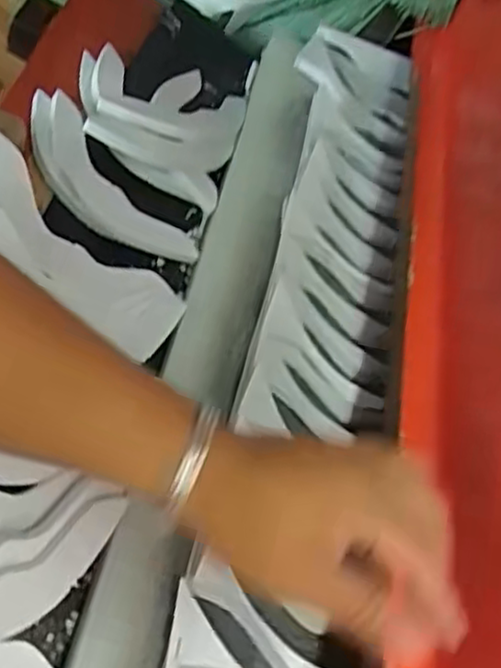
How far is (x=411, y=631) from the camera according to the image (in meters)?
0.32

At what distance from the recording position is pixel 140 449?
1.107 feet

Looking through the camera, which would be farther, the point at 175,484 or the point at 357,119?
the point at 357,119

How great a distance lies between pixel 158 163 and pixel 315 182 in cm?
15.6

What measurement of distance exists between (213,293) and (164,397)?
0.888 ft

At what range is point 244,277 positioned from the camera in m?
0.61

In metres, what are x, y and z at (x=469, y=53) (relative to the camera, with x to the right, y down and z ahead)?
(0.238, -0.305, 0.773)

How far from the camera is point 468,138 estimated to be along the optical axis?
79.3 cm

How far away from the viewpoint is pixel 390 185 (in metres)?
0.73

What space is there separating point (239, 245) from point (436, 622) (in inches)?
15.16

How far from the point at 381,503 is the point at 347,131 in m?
0.51

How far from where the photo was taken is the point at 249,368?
22.10 inches

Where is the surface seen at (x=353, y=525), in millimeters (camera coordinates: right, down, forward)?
(43, 81, 320)

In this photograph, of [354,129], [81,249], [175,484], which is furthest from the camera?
[354,129]

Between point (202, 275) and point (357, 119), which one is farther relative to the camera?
point (357, 119)

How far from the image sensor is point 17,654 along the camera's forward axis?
1.408 ft

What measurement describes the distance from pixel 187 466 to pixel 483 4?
2.046 ft

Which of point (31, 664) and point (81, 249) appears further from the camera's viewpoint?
point (81, 249)

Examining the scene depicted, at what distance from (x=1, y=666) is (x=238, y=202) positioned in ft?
1.39

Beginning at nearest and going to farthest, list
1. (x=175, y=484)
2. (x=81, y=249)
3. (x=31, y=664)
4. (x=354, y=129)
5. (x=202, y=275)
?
(x=175, y=484) → (x=31, y=664) → (x=81, y=249) → (x=202, y=275) → (x=354, y=129)

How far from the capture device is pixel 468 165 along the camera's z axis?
781 mm

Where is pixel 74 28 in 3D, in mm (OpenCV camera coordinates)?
(-186, -323, 724)

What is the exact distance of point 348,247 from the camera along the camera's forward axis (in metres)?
0.68
